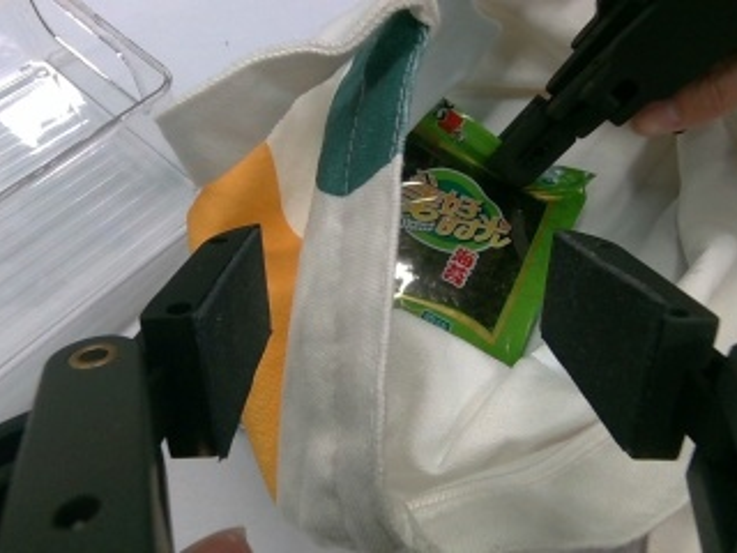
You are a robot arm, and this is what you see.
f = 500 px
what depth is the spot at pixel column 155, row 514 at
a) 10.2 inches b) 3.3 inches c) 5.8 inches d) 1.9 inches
d
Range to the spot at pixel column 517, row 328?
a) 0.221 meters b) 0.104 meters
a
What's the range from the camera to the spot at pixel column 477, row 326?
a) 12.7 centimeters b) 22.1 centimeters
b
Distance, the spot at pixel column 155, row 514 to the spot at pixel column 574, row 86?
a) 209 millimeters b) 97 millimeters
a
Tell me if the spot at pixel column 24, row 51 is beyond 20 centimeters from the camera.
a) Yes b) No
a
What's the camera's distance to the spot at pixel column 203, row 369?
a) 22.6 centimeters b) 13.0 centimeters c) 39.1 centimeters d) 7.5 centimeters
d
